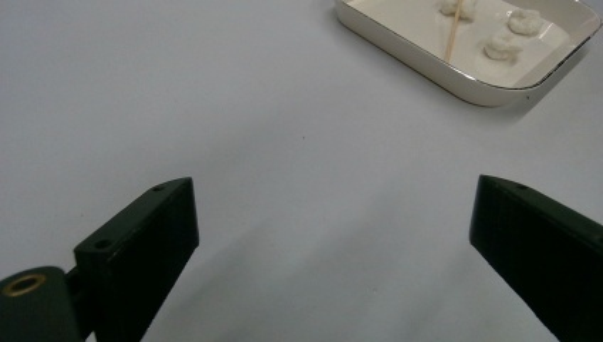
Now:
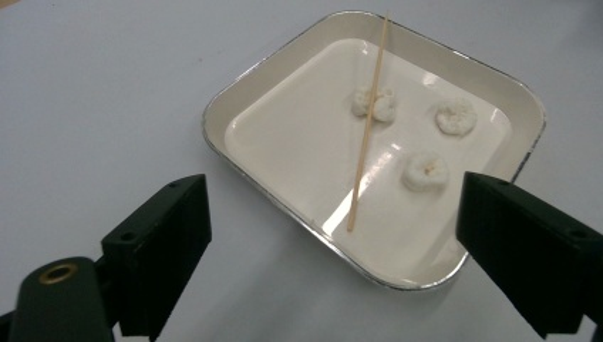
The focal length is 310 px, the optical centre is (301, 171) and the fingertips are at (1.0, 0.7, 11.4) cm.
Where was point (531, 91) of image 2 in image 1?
[589, 7]
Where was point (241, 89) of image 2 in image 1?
out of view
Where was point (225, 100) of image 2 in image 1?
out of view
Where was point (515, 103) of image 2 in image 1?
[573, 18]
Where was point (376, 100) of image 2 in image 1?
[463, 0]
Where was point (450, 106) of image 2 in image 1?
[521, 11]
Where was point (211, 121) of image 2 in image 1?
out of view
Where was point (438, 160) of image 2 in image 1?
[514, 38]
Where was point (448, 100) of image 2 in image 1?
[519, 10]
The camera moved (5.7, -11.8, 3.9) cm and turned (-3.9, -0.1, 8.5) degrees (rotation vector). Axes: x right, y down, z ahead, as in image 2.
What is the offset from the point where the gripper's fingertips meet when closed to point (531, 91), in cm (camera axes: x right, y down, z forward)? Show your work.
Match in image 1: (589, 7)
Lens distortion: small
Without the rotation = (589, 7) rotated by (3.9, 0.1, -8.5) degrees = (573, -65)
Parallax in y = -65 - 91 = -156 px
Pixels from centre = -65 - 171 = -236 px
Depth = (focal length * move down - pixels from centre * move ahead) / parallax = (310 * (-11.8) - (-236) * 3.9) / (-156) = (-3658 - (-920.4)) / (-156) = -2737.6 / (-156) = 17.5 cm
Right of the camera ≈ 13.1 cm
Down from the camera ≈ -4.6 cm
Offset = (right, down, depth) - fingertips = (13.1, -4.6, 17.5) - (1.0, 0.7, 11.4) = (12.1, -5.3, 6.1) cm
Would closing now pinch that exact spot? no
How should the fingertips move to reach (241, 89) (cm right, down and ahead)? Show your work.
Match in image 1: out of view, so can't triangulate
Estimated depth ≈ 18.5 cm
Right of the camera = (x - centre x) * depth / focal length = (241 - 301) * 18.5 / 310 = -3.6 cm
Down from the camera = (y - centre y) * depth / focal length = (89 - 171) * 18.5 / 310 = -4.9 cm
Offset = (right, down, depth) - fingertips = (-3.6, -4.9, 18.5) - (1.0, 0.7, 11.4) = (-4.6, -5.6, 7.1) cm
Would closing now pinch that exact spot? no
